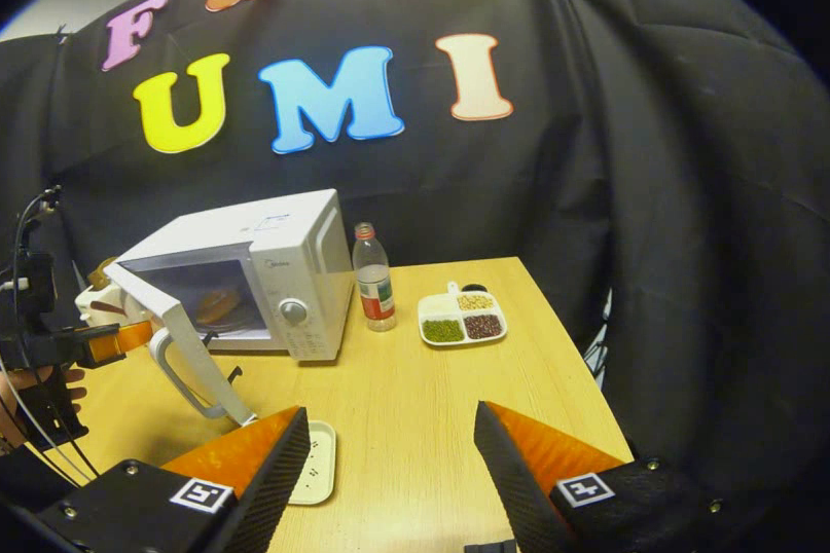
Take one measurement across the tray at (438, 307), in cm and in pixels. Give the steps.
Real size ≈ 15.6 cm
Opposite edges: (418, 316), (501, 310)
Apparent size = √((501 - 418)² + (316 - 310)²) = 83 px
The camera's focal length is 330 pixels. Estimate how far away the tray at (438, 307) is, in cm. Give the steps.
Distance = focal length · real size / apparent size = 330 · 15.6 / 83 = 62.0 cm
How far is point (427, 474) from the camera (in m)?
0.33
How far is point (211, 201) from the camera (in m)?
0.80
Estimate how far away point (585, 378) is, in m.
0.41
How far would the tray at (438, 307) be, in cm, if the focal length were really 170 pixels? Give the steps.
Distance = focal length · real size / apparent size = 170 · 15.6 / 83 = 32.0 cm
